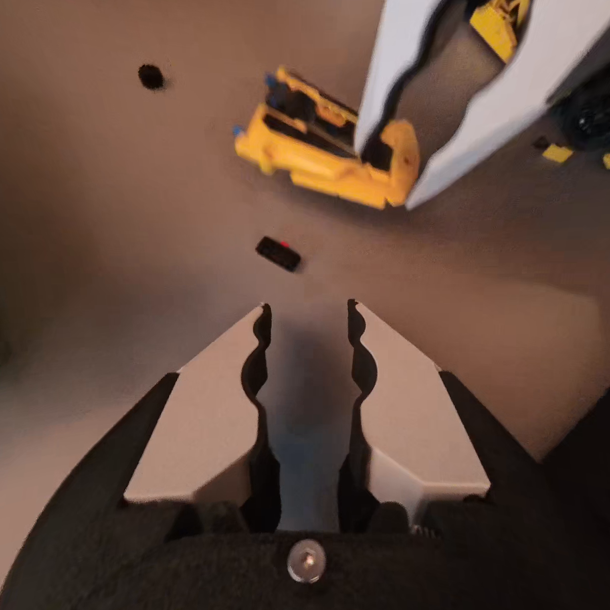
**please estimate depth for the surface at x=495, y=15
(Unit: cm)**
27.0 centimetres.

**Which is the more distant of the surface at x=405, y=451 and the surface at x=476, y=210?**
The surface at x=476, y=210.

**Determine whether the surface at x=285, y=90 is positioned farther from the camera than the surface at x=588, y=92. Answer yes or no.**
No.

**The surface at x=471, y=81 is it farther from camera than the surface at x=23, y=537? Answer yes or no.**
Yes.

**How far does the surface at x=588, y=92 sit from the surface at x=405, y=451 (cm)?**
29.8 centimetres.

